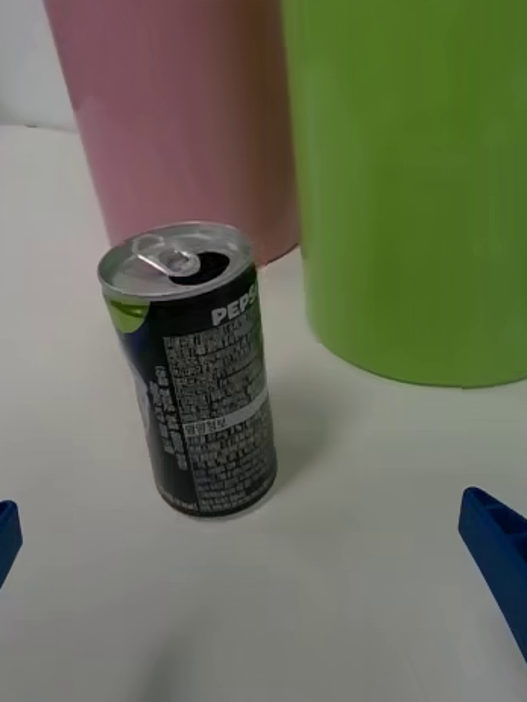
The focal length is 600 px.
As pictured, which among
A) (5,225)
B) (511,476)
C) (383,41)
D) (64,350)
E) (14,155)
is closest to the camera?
(383,41)

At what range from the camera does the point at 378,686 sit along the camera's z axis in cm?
18.0

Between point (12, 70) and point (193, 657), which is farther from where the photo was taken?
point (12, 70)

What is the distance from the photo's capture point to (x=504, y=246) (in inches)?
9.74

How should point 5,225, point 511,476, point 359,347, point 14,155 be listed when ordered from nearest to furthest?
point 511,476 < point 359,347 < point 5,225 < point 14,155

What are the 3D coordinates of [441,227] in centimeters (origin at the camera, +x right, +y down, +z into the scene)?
(7.2, -5.0, 24.5)

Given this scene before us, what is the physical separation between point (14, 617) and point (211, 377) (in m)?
0.11

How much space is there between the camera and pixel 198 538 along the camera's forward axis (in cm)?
22.9

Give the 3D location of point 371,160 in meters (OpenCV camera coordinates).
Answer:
(0.043, -0.077, 0.241)

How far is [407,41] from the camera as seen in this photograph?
0.685ft

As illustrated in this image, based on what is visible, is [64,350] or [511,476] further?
[64,350]

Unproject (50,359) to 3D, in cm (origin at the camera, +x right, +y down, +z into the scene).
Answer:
(-12.3, 0.5, 34.0)

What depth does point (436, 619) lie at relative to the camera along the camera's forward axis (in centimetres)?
19.6

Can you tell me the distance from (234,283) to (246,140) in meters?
0.20

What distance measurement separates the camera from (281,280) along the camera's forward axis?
390 mm

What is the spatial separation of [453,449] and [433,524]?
4.2 centimetres

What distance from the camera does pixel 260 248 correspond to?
40.1 cm

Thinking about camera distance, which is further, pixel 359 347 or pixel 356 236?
pixel 359 347

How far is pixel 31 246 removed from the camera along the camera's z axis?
0.47 metres

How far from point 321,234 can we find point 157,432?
0.13 m

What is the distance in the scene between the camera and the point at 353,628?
0.20m

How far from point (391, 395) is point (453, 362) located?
1.28 inches
